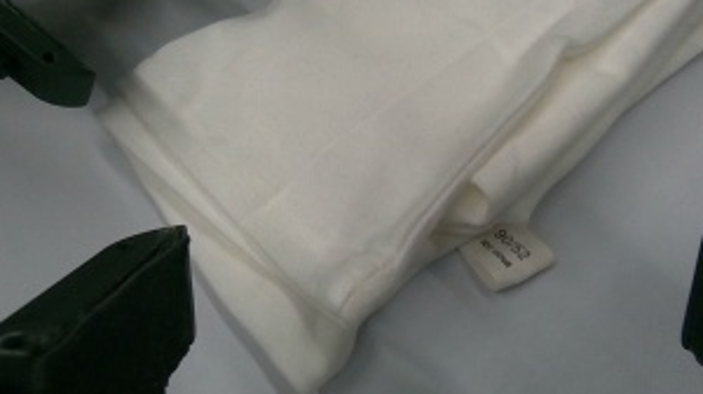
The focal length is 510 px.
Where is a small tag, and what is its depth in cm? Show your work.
Location: (509, 256)
Endpoints: (478, 273), (536, 237)
Span in pixels = sqrt((536 - 478)^2 + (273 - 237)^2) = 68 px
Physical span ≈ 2.2 cm
Distance = focal length * physical span / span in pixels = 510 * 2.2 / 68 = 16.5 cm
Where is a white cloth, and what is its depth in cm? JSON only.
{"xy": [359, 123], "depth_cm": 16.1}
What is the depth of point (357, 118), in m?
0.162
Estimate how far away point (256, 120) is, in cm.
16.9
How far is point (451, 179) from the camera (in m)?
0.130
